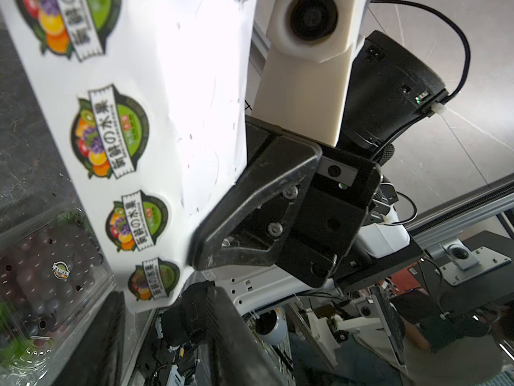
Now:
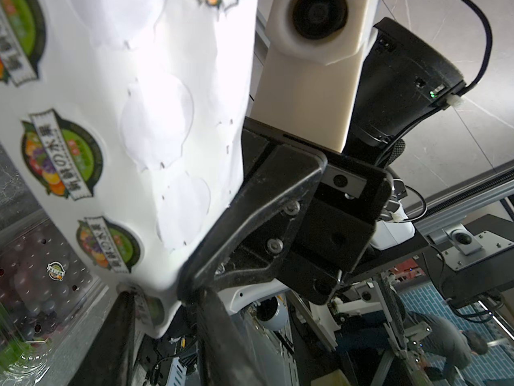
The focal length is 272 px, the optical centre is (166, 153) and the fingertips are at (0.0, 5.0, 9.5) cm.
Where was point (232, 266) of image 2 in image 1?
[237, 243]
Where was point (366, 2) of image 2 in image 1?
[353, 7]
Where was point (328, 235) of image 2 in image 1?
[324, 221]
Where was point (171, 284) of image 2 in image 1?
[186, 248]
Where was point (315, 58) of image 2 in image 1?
[310, 57]
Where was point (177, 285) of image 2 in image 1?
[190, 249]
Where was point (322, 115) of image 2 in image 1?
[317, 112]
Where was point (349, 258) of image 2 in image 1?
[343, 241]
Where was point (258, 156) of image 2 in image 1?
[260, 145]
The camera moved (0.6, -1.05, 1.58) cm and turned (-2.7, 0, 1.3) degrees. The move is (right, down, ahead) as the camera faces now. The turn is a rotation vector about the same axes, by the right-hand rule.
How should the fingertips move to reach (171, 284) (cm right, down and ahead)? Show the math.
In image 1: (186, 248)
Lens distortion: small
Without the rotation = (186, 248) rotated by (2.7, 0, -1.3) degrees = (188, 233)
Shift in y = 233 − 284 = -51 px
Pixels from centre = 233 − 153 = 80 px
Depth = (focal length × move down − pixels from centre × move ahead) ÷ shift = (272 × (-1.05) − 80 × 1.58) ÷ (-51) = (-285.6 − 126.4) ÷ (-51) = -412 ÷ (-51) = 8.1 cm
Right of the camera ≈ 0.2 cm
Down from the camera ≈ 3.7 cm
Offset = (right, down, depth) − fingertips = (0.2, 3.7, 8.1) − (0.0, 5.0, 9.5) = (0.2, -1.3, -1.4) cm
Between the fingers? no
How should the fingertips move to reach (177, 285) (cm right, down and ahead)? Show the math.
In image 1: (190, 249)
Lens distortion: small
Without the rotation = (190, 249) rotated by (2.7, 0, -1.3) degrees = (192, 234)
Shift in y = 234 − 285 = -51 px
Pixels from centre = 234 − 153 = 81 px
Depth = (focal length × move down − pixels from centre × move ahead) ÷ shift = (272 × (-1.05) − 81 × 1.58) ÷ (-51) = (-285.6 − 127.98) ÷ (-51) = -413.58 ÷ (-51) = 8.1 cm
Right of the camera ≈ 0.3 cm
Down from the camera ≈ 3.7 cm
Offset = (right, down, depth) − fingertips = (0.3, 3.7, 8.1) − (0.0, 5.0, 9.5) = (0.3, -1.3, -1.4) cm
Between the fingers? no
